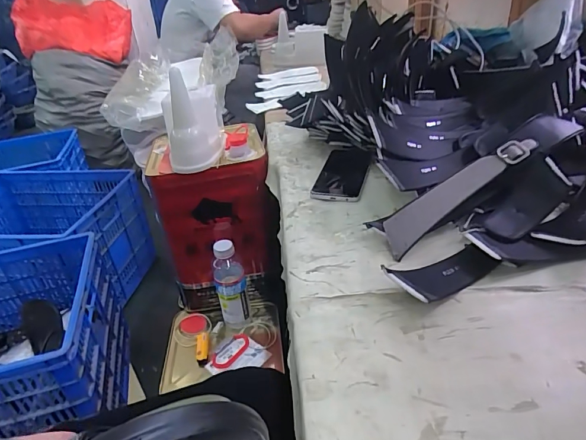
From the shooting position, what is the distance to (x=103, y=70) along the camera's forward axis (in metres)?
2.25

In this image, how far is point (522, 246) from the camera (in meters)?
0.45

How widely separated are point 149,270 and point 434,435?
151.4 cm

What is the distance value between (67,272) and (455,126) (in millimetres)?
1127

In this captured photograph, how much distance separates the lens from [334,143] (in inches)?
28.17

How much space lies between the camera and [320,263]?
0.47 m

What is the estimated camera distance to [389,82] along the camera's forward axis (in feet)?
2.21

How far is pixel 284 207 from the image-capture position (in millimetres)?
591

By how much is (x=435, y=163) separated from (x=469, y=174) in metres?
0.06

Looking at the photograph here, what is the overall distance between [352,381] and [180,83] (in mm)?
576

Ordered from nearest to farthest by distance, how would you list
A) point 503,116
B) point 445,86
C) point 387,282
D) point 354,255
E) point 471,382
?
point 471,382 < point 387,282 < point 354,255 < point 503,116 < point 445,86

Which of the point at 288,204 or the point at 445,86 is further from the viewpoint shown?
the point at 445,86

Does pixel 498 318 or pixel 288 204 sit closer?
pixel 498 318

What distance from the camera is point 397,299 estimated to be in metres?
0.41

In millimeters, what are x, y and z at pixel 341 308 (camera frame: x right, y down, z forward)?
(48, 90, 405)

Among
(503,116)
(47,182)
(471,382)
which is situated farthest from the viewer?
(47,182)

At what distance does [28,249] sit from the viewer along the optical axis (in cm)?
111.7

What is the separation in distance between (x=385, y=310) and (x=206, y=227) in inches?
18.85

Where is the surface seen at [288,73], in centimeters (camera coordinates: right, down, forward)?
(-1.9, -49.4, 133.3)

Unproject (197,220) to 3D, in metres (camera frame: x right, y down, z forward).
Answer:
(-0.194, 0.000, 0.779)

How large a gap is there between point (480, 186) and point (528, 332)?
0.604 feet

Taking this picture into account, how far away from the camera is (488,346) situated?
362mm

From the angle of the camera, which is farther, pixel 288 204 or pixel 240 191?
pixel 240 191
